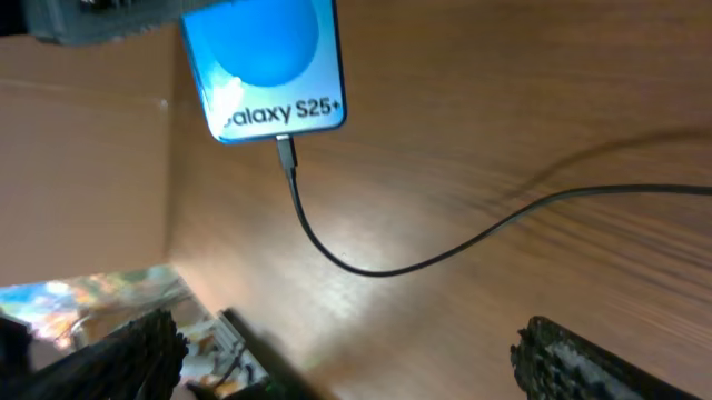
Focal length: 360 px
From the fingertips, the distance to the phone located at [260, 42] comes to 15.1cm.
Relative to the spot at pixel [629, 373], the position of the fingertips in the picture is higher.
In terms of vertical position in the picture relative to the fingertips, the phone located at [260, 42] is further up.
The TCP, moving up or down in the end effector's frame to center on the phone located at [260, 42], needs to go 6.7cm up.
